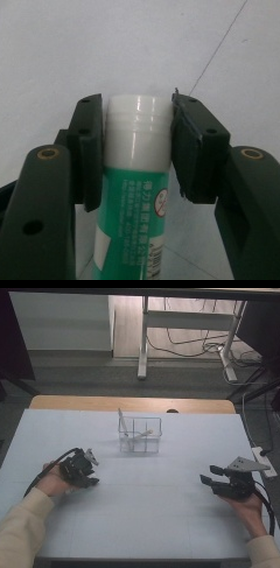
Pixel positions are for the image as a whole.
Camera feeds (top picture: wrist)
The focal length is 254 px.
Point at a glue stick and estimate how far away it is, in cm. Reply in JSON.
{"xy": [137, 175], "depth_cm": 7.7}
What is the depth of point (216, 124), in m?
0.076
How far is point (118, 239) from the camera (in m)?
0.076
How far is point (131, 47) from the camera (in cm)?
11.2
